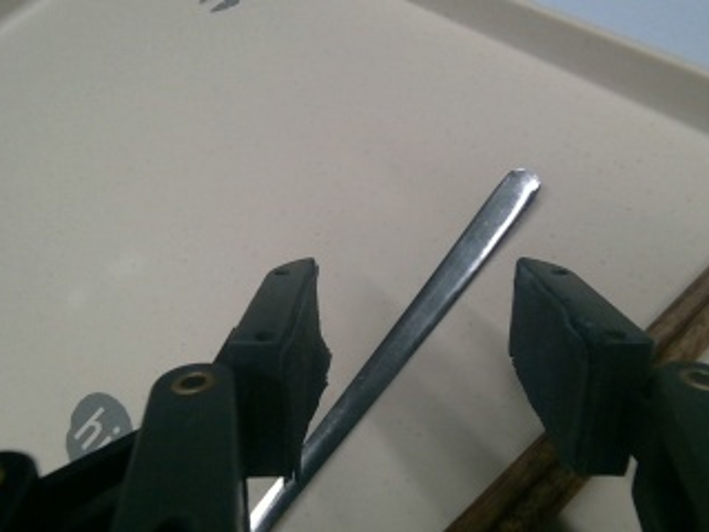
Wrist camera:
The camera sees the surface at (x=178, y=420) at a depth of 6.1 centimetres.
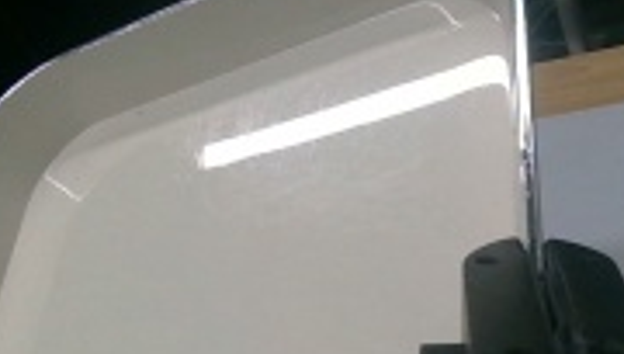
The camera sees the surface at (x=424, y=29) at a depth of 22.9 centimetres.
